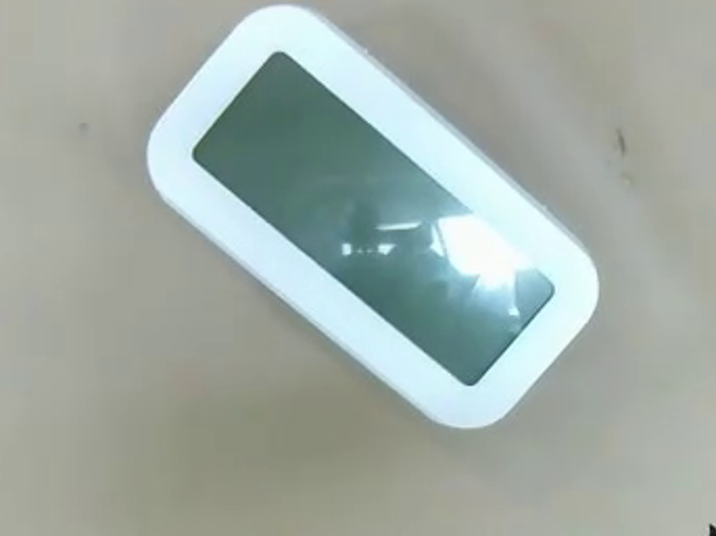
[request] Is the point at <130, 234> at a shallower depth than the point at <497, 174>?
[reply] No
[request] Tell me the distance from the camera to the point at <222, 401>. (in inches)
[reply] Approx. 10.7 inches
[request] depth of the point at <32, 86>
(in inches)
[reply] Approx. 10.3 inches
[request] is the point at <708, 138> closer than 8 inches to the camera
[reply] No
